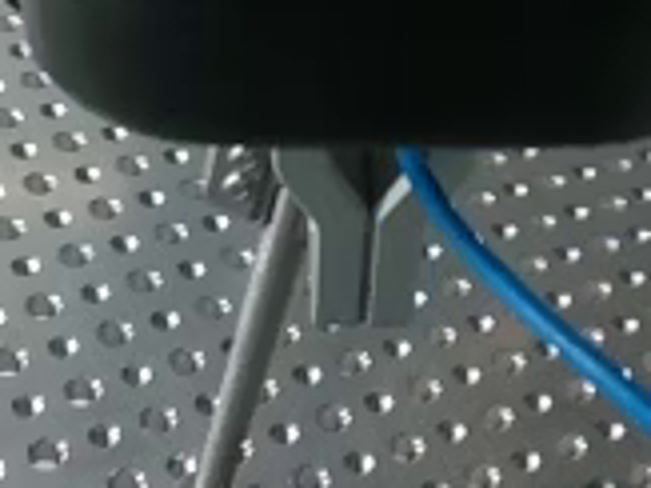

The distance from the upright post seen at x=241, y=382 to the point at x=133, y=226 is 11 cm.
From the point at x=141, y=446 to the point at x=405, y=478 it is 7 cm.
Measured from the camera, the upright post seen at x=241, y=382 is 24 cm away.
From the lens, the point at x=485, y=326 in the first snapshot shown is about 34 cm away.
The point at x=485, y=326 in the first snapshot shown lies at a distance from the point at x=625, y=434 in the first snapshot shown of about 5 cm.
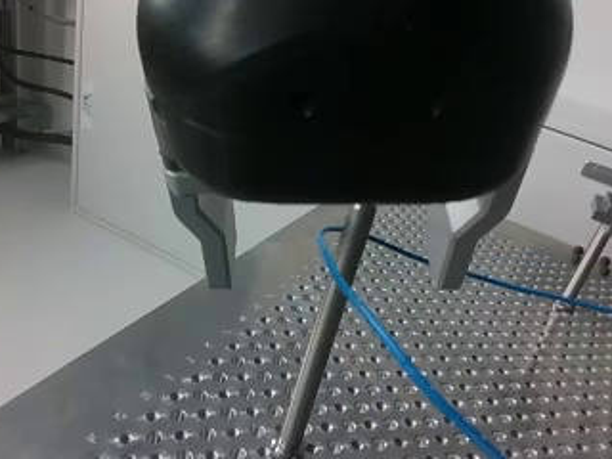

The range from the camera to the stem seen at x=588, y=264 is 52 cm.
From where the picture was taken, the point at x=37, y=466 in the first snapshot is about 28 cm away.
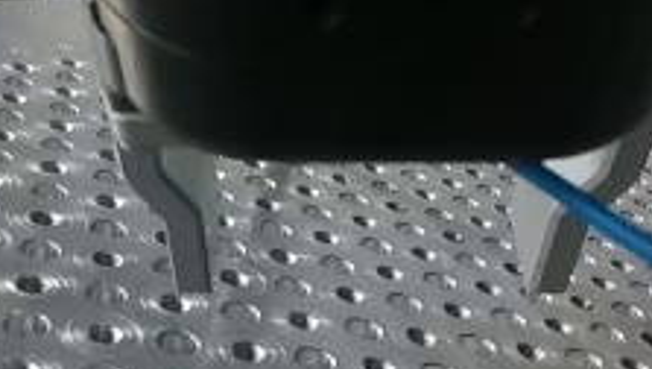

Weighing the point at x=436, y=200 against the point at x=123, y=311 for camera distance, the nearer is the point at x=123, y=311.
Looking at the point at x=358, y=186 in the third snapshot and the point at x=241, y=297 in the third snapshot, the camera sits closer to the point at x=241, y=297 in the third snapshot.
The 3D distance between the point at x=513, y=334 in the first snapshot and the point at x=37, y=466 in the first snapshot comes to 14 cm.
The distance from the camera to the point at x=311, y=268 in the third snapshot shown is 22 cm.
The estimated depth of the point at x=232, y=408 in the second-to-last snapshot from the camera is 33 cm.
